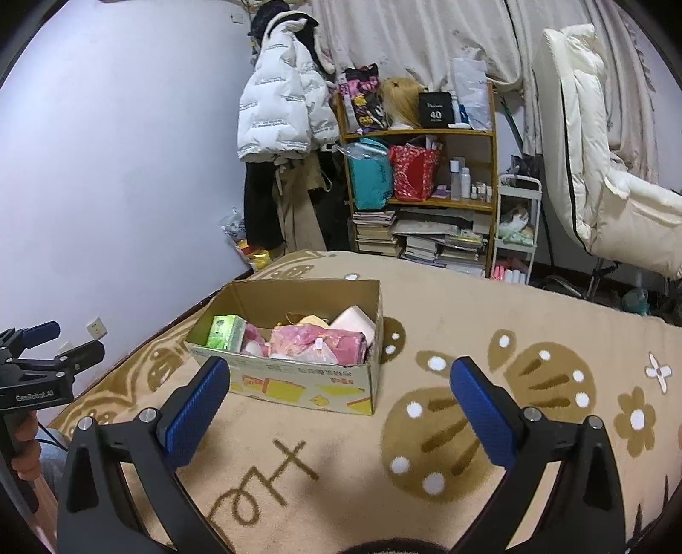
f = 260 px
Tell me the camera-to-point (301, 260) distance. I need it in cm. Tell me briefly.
That's 73.6 cm.
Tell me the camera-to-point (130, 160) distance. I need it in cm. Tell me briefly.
That's 79.3 cm.
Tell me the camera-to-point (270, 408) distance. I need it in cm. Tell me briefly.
That's 32.6 cm.
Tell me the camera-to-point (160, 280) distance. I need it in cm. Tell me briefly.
That's 107.2 cm.
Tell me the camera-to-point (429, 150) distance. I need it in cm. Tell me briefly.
That's 97.2 cm.
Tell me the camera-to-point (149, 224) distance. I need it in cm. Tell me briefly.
That's 96.3 cm.
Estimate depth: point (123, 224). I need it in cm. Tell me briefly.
Roughly 85.4 cm from the viewpoint.
